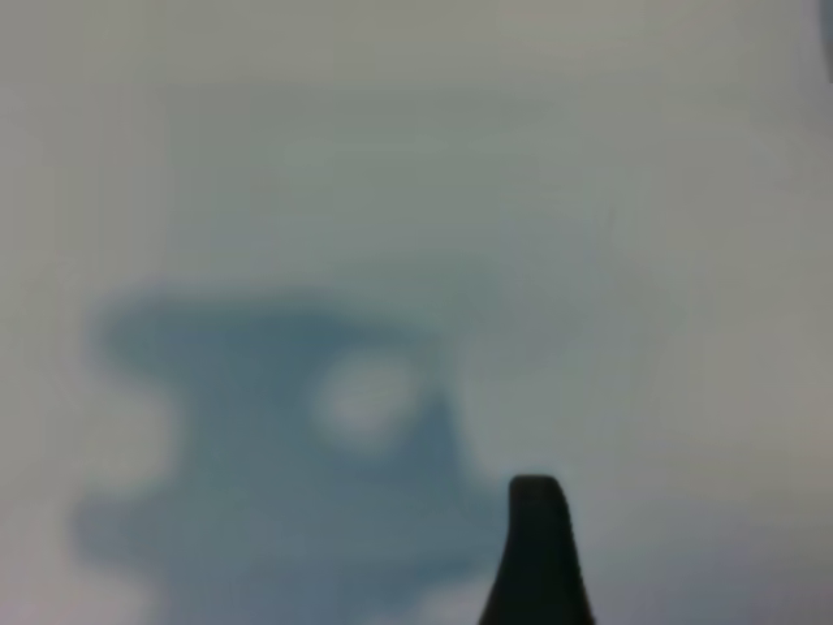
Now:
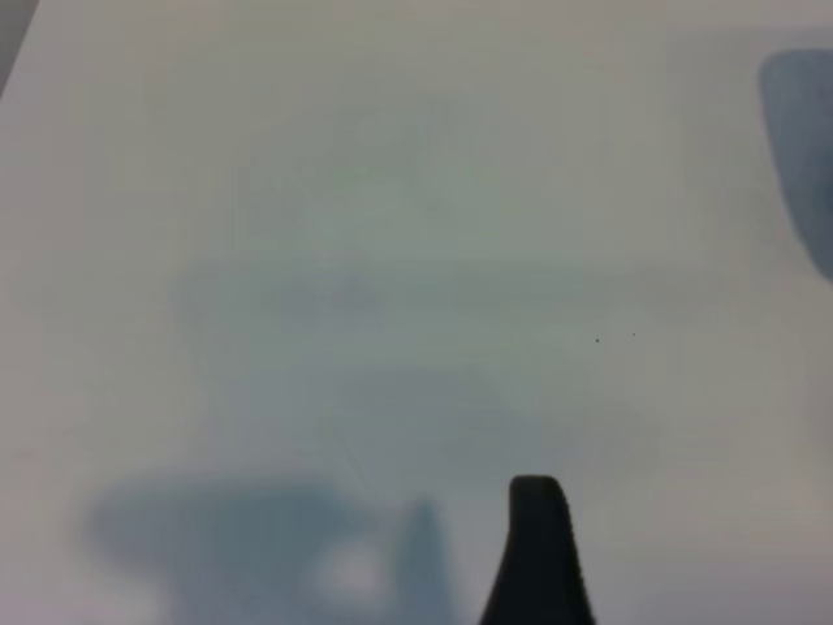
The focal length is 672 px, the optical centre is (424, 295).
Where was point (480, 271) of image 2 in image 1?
[489, 149]
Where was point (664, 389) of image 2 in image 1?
[687, 287]
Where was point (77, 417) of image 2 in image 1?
[47, 315]
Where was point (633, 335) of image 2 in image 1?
[657, 225]
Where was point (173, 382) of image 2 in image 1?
[149, 277]
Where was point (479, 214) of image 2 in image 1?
[490, 78]
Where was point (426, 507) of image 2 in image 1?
[425, 412]
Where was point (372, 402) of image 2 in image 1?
[368, 301]
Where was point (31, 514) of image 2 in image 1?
[10, 419]
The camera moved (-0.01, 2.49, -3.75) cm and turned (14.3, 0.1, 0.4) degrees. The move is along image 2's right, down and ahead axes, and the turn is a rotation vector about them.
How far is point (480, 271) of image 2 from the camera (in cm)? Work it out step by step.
Match in image 1: (489, 149)
Lens distortion: small
Without the rotation = (489, 149) rotated by (-14.3, -0.1, -0.4) degrees = (486, 319)
Disparity in y = 319 - 271 = 48 px
Pixels from centre = 319 - 295 = 24 px
Depth = (focal length · move down - pixels from centre · move ahead) / disparity = (672 · 2.49 - 24 · (-3.75)) / 48 = (1673.28 - (-90)) / 48 = 1763.28 / 48 = 36.7 cm
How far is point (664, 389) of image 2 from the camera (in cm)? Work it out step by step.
Match in image 1: (687, 287)
Lens distortion: small
Without the rotation = (687, 287) rotated by (-14.3, -0.1, -0.4) degrees = (694, 456)
Disparity in y = 456 - 389 = 67 px
Pixels from centre = 456 - 295 = 161 px
Depth = (focal length · move down - pixels from centre · move ahead) / disparity = (672 · 2.49 - 161 · (-3.75)) / 67 = (1673.28 - (-603.75)) / 67 = 2277.03 / 67 = 34.0 cm
